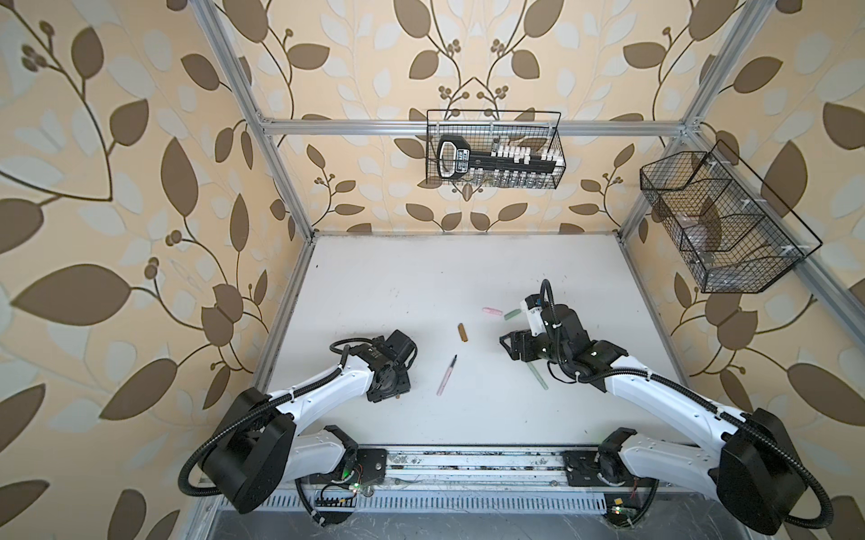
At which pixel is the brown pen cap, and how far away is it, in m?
(463, 335), 0.964 m
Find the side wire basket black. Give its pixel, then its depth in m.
(695, 196), 0.870 m
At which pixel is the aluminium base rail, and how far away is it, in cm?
(419, 480), 73.8 cm
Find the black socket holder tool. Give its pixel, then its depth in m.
(500, 166), 0.855 m
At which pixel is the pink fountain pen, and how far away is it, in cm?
(446, 378), 88.3 cm
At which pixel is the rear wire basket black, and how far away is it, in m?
(467, 148), 0.827 m
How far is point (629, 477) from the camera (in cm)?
63.6
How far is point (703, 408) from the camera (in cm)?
46.0
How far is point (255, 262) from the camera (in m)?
0.95
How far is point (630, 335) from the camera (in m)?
0.96
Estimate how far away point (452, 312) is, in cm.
101.5
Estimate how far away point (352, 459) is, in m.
0.67
